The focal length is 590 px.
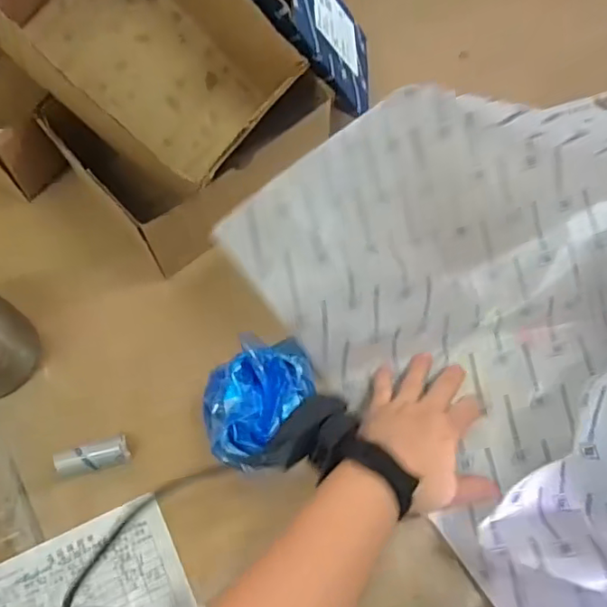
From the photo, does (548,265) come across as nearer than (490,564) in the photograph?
No

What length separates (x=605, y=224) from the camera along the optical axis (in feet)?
1.679

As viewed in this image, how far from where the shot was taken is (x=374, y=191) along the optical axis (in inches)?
19.12

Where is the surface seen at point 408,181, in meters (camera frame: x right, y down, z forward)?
(0.088, -0.099, 0.500)

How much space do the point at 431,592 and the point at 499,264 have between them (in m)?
0.275

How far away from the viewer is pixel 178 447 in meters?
0.478

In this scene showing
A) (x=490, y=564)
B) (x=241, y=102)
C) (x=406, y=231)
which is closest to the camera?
(x=490, y=564)

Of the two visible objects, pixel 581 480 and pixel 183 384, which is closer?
pixel 581 480

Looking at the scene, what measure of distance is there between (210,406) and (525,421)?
0.851ft

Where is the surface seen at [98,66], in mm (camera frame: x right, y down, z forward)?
(-175, -200, 518)

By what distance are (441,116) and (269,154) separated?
5.78 inches

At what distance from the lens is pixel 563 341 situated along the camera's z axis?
501 millimetres

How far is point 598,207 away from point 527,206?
62 millimetres

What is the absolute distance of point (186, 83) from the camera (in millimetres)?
544

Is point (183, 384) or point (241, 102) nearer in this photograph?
point (183, 384)

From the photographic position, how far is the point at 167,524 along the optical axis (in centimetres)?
45.0

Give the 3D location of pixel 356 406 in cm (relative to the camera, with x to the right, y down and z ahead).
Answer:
(4.4, 8.8, 48.6)

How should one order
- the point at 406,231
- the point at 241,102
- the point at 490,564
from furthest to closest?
the point at 241,102 → the point at 406,231 → the point at 490,564

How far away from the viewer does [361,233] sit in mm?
468

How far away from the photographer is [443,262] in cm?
49.8

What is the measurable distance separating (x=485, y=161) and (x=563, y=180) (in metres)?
0.070

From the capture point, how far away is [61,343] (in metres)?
0.532

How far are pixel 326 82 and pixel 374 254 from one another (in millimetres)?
161
